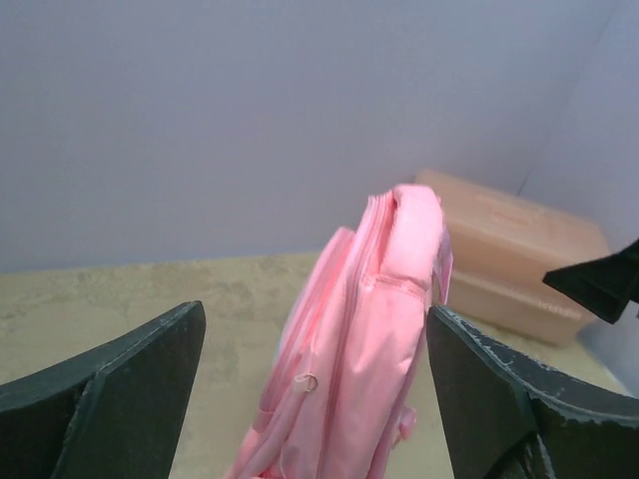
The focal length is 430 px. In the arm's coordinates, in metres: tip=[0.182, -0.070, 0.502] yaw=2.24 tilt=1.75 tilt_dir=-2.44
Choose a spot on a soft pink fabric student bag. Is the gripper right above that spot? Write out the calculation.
Soft pink fabric student bag: pixel (334, 418)
Spot straight below the gripper: below the image
Error right in the image ≈ 0.041 m
Error up in the image ≈ 0.065 m
Image right, in the arm's axes = (cos(yaw), sin(yaw)) = (cos(2.24), sin(2.24)) = (-0.620, 0.784)
Image up, in the arm's axes = (-sin(yaw), cos(yaw)) = (-0.784, -0.620)
Move = error right · image right + error up · image up = 0.041 · (-0.620, 0.784) + 0.065 · (-0.784, -0.620) = (-0.076, -0.008) m
New position = tip + move = (0.182, -0.070) + (-0.076, -0.008) = (0.106, -0.078) m
Distance to move = √((-0.076)² + (-0.008)²) = 0.076 m
Lined up (within 0.02 m)? 0.076 ≥ 0.02, so no
